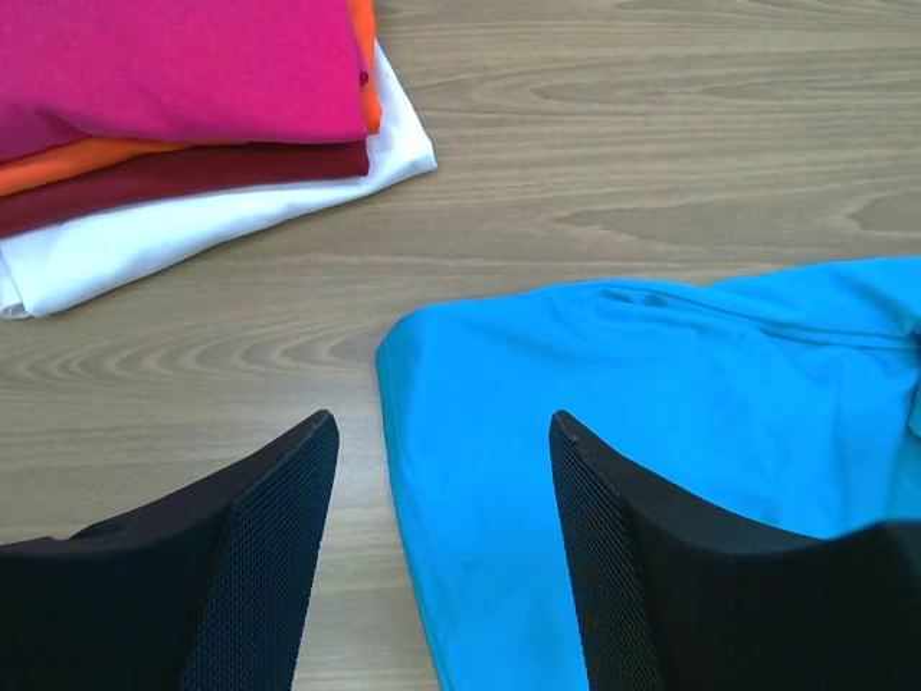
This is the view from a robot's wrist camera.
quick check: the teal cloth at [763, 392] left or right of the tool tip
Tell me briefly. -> Hmm, right.
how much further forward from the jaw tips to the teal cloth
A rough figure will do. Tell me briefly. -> Around 11 cm forward.
